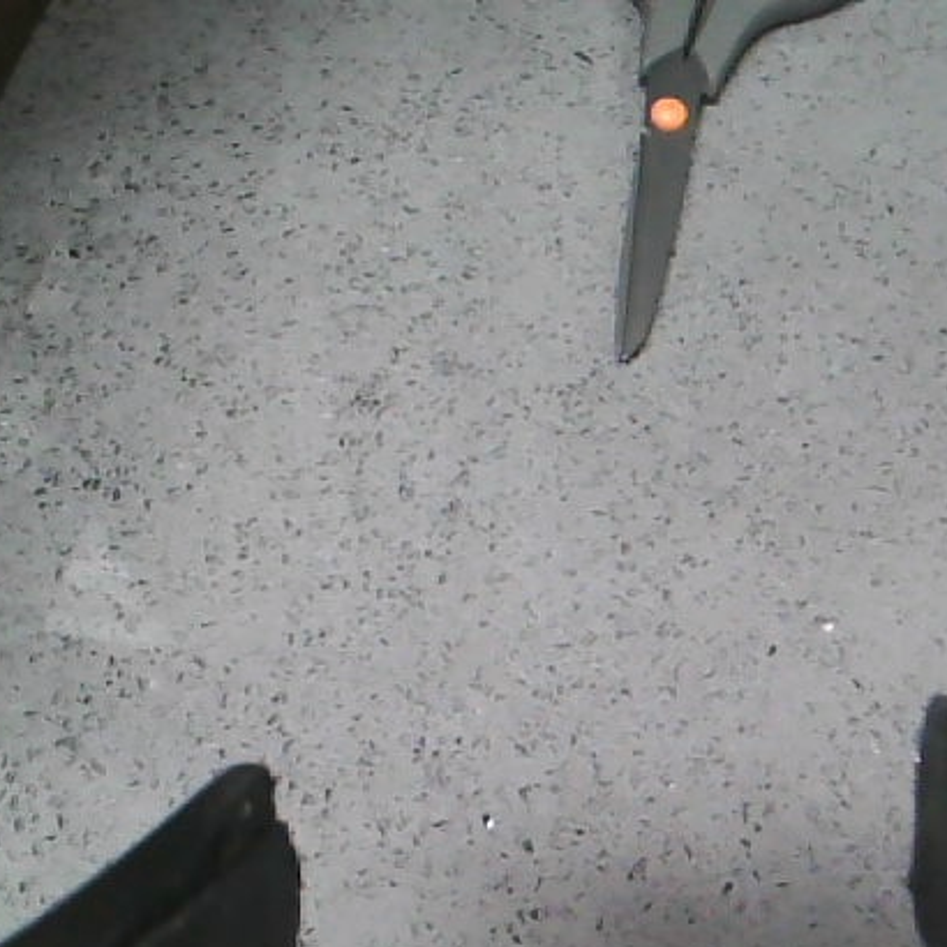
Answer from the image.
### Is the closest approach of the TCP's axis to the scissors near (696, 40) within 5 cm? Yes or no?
No.

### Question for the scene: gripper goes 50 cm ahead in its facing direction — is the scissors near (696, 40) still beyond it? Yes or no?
No.

